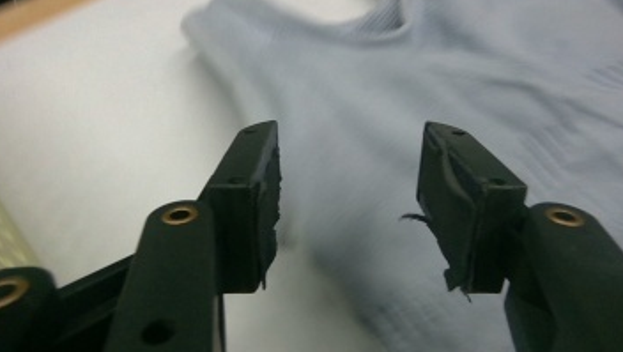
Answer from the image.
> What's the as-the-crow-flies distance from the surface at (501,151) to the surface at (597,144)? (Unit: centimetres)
5.2 cm.
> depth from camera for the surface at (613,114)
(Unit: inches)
8.3 in.
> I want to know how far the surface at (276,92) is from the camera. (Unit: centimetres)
21.9 cm.
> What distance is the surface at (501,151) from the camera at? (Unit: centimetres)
20.3 cm.
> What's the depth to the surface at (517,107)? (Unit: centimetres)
21.5 cm.
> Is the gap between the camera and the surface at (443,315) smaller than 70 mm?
No.
